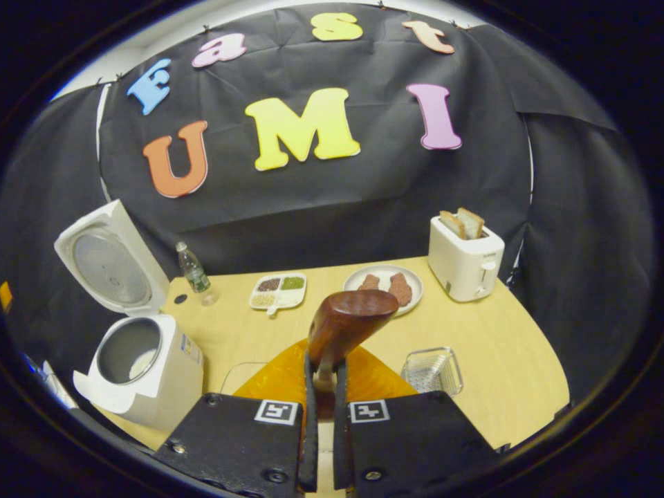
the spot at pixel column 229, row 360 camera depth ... 0.382 m
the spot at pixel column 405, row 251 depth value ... 0.791 m
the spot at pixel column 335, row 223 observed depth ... 0.749 m
